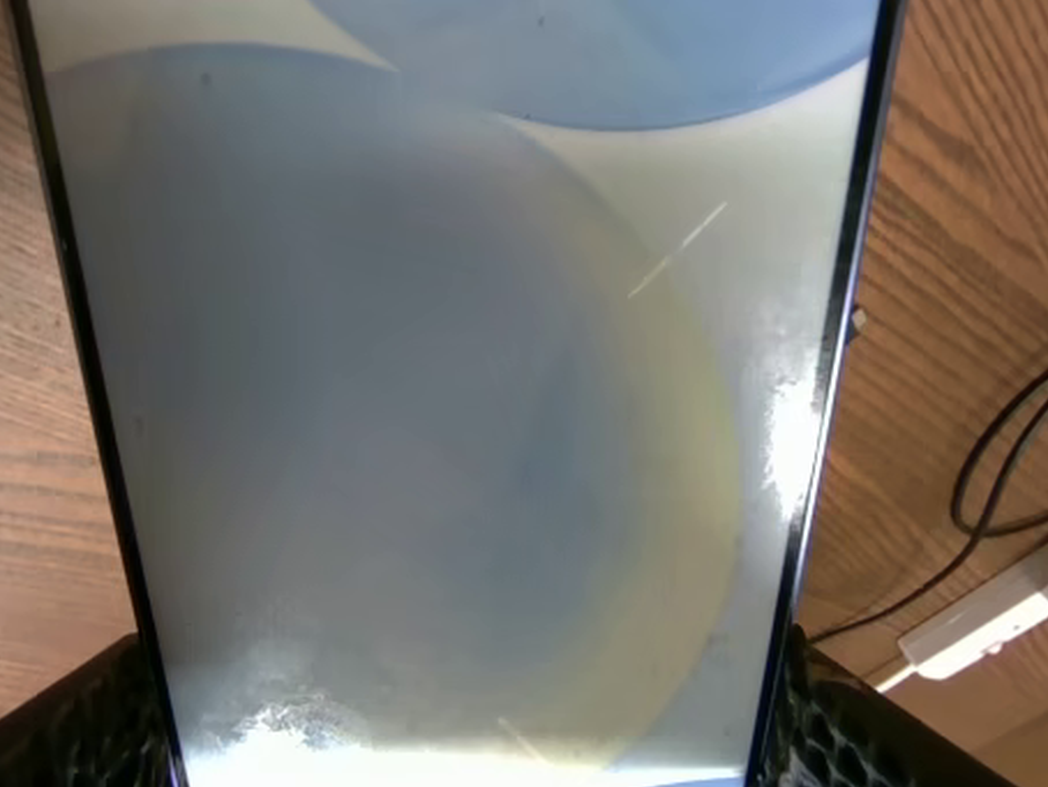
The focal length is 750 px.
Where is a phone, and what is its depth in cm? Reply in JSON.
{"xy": [462, 225], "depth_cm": 6.7}
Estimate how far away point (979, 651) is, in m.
0.557
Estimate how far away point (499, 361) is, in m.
0.072
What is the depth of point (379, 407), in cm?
7.4
